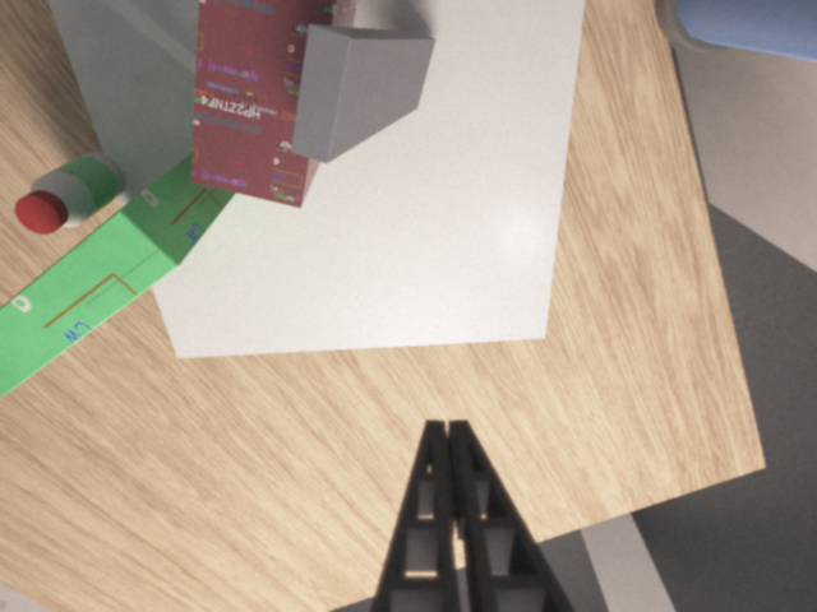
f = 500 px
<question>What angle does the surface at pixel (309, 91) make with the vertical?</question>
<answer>76°.</answer>
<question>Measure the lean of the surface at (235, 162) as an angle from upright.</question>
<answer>90°.</answer>
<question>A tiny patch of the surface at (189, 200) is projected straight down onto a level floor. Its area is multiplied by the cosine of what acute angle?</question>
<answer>90°.</answer>
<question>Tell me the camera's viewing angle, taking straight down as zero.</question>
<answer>32°.</answer>
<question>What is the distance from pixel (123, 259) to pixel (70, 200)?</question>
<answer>7 in.</answer>
